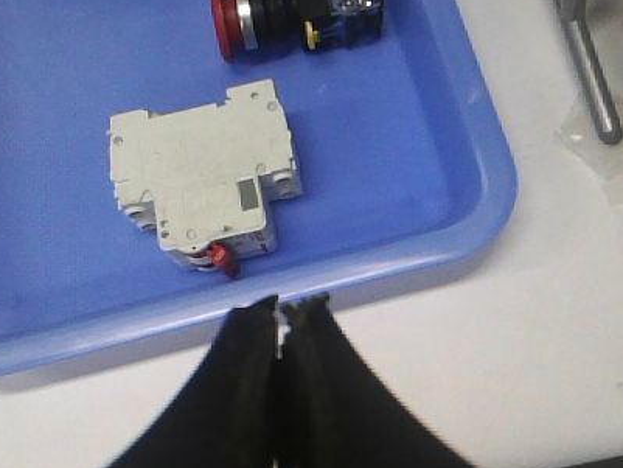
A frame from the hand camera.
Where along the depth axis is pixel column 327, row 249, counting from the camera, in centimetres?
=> approximately 33.1 cm
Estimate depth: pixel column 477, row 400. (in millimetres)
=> approximately 312 mm
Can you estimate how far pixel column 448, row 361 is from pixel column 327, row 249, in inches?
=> approximately 2.7 in
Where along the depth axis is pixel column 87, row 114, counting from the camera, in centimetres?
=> approximately 36.3 cm
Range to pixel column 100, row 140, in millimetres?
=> approximately 358 mm
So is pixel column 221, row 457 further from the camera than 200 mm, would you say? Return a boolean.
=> false
